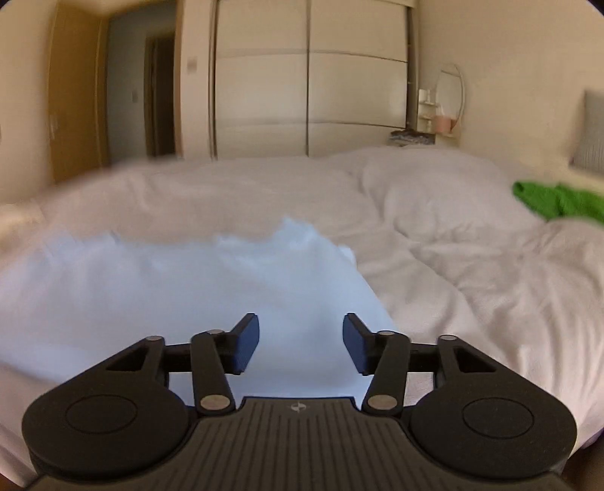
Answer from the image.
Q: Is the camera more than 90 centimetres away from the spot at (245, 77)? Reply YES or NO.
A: YES
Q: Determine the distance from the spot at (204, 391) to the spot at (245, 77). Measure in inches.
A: Approximately 89.9 inches.
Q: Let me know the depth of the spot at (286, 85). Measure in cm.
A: The camera is 185.9 centimetres from the spot at (286, 85).
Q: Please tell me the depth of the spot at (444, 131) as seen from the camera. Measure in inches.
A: Approximately 55.7 inches.
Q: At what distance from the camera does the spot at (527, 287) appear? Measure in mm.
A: About 226 millimetres from the camera.
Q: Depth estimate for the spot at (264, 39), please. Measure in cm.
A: It's about 168.6 centimetres away.
